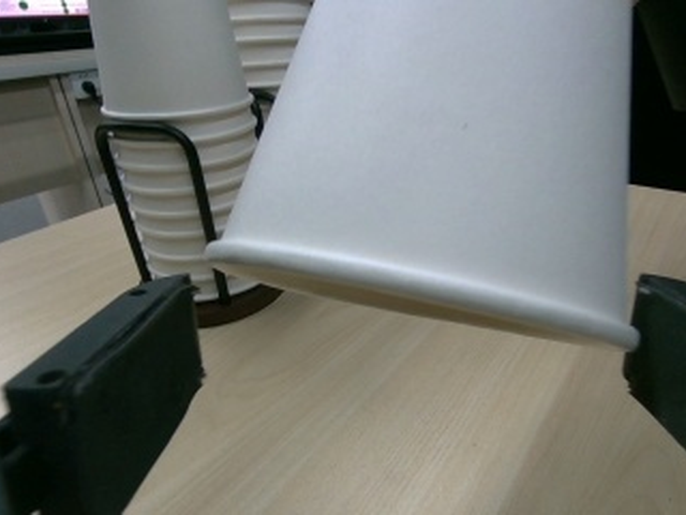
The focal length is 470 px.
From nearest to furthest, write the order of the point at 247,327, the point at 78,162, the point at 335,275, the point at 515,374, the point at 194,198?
the point at 335,275, the point at 515,374, the point at 194,198, the point at 247,327, the point at 78,162

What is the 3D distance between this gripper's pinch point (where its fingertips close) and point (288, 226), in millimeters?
51

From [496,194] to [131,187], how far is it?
0.27m

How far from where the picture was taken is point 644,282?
3.17 inches

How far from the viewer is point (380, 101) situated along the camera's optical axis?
69mm

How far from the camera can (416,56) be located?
69 mm

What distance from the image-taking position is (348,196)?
67 millimetres

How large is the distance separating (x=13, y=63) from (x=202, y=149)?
143.5cm

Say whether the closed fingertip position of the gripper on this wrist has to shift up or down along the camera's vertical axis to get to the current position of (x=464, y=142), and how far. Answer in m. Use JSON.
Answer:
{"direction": "up", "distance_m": 0.024}

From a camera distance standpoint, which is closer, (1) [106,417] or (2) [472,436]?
(1) [106,417]

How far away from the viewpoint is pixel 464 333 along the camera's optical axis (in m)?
0.28

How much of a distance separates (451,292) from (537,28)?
0.143 ft

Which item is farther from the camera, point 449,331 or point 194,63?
point 449,331

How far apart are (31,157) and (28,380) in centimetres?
172.1

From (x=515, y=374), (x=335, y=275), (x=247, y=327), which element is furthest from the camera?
(x=247, y=327)

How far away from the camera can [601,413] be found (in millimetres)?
219

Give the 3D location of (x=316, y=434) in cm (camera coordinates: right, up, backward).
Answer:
(-1.2, -8.5, -22.4)

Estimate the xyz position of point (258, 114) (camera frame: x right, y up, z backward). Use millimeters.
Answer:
(-55, 93, -307)

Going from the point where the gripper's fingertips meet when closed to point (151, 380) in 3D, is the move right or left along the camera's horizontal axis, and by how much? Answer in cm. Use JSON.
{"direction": "left", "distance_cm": 4.8}

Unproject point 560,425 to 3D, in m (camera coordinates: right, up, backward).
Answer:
(0.104, -0.080, -0.215)

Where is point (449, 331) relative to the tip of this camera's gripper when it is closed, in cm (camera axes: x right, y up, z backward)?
(4.9, -3.8, -17.2)

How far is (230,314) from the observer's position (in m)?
0.31

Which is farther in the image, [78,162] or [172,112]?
[78,162]

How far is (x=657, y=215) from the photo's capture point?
1.326 feet

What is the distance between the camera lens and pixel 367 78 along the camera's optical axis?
0.07 meters

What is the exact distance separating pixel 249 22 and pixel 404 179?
0.28 metres

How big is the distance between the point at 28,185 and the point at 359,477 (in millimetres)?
1667
